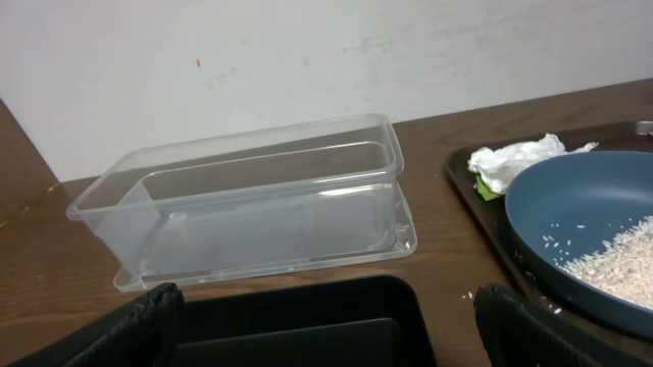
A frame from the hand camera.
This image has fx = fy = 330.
[request] Could you estimate how far the spot at pixel (x=7, y=244) is from the camera? [mm]
[reply] about 481 millimeters
[request] Identify the one closer to the camera: the spot at pixel (x=395, y=118) or the spot at pixel (x=562, y=233).
[reply] the spot at pixel (x=562, y=233)
[request] How much distance separates the camera from the spot at pixel (x=341, y=312)? [mm]
[reply] about 266 millimeters
